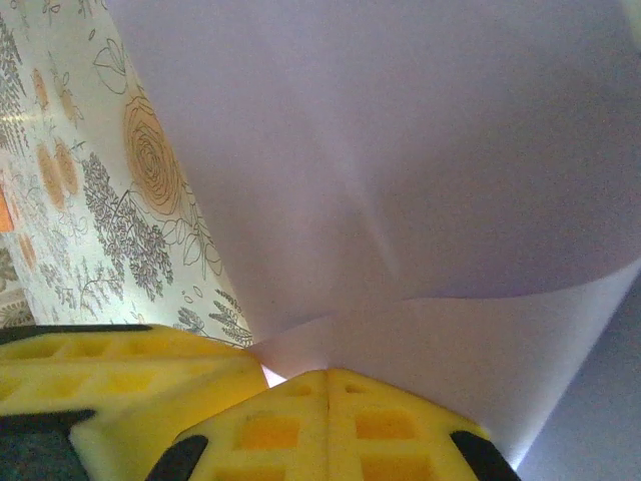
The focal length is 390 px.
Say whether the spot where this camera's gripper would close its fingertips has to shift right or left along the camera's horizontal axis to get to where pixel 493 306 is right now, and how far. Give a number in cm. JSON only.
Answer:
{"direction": "right", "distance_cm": 2.4}

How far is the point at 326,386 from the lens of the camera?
0.080 m

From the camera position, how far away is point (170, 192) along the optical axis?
12.5 cm

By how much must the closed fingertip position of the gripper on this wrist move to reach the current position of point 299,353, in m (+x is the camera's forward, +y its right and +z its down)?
(0.003, -0.007, -0.008)

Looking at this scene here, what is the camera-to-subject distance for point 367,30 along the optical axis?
6.1cm

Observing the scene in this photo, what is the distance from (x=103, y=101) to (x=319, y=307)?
118mm

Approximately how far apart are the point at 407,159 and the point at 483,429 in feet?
0.152

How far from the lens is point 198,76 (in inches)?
3.65

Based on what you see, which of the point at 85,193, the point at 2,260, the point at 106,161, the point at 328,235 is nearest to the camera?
the point at 328,235

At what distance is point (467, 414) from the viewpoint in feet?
0.222

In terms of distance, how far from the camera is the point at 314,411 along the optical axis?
71mm

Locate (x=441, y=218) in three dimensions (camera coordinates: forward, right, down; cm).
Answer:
(6.1, 1.8, -0.3)

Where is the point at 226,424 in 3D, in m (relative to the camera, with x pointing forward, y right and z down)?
(0.067, -0.017, 0.032)

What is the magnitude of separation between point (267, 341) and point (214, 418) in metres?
0.037

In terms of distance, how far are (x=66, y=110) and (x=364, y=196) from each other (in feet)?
0.558

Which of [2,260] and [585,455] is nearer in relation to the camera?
[585,455]

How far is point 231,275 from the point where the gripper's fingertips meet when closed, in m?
0.041

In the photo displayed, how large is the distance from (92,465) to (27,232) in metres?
0.368

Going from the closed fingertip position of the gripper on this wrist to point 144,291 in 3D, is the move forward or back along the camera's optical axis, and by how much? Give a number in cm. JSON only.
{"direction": "forward", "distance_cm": 7.6}

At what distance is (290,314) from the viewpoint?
9.5 centimetres

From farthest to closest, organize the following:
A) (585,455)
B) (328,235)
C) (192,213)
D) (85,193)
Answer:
(85,193), (192,213), (328,235), (585,455)

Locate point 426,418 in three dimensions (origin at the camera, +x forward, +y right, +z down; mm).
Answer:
(67, 18, 31)

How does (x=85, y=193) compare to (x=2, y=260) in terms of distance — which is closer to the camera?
(x=85, y=193)

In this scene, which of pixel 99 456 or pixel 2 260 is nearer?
pixel 99 456

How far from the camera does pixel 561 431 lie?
56 millimetres

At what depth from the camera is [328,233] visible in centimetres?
7.7
